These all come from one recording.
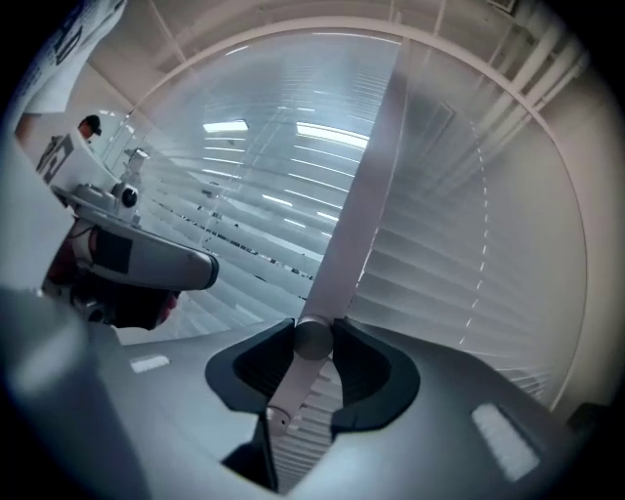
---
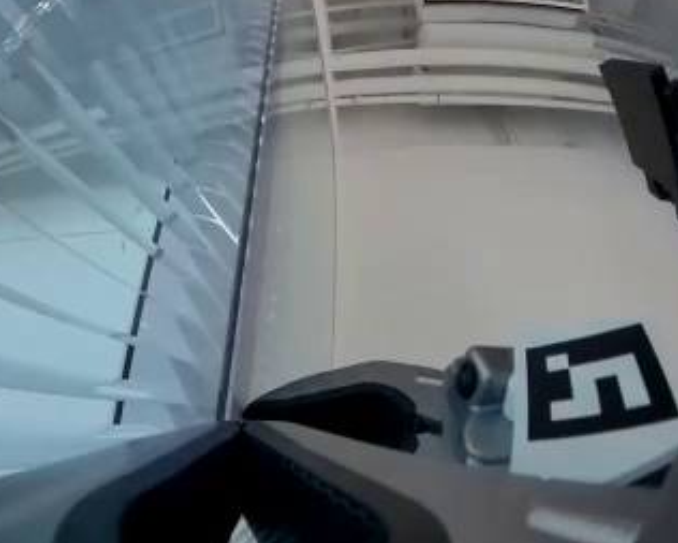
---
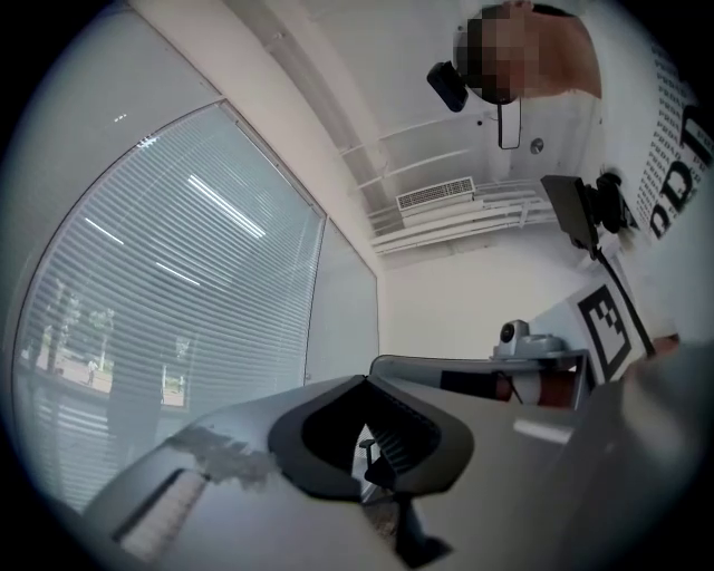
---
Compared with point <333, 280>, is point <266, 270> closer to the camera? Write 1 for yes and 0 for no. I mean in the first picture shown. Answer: 0
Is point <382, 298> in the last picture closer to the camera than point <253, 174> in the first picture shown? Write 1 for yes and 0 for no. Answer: 0
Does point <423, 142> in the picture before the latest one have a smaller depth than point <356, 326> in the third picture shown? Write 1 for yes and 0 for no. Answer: 0
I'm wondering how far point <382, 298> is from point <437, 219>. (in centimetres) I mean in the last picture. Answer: 132.3
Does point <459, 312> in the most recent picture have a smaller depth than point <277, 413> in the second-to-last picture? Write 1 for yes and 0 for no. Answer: 0
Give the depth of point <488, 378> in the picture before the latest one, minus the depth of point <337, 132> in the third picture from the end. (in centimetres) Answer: -3.8
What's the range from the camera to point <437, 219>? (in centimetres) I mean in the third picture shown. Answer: 205.6
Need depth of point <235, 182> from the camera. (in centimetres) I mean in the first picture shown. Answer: 17.9
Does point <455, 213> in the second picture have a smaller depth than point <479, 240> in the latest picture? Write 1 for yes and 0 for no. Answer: 1
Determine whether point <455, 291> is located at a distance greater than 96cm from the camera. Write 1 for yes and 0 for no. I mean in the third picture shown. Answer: 1
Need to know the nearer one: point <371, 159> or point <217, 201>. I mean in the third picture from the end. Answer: point <371, 159>
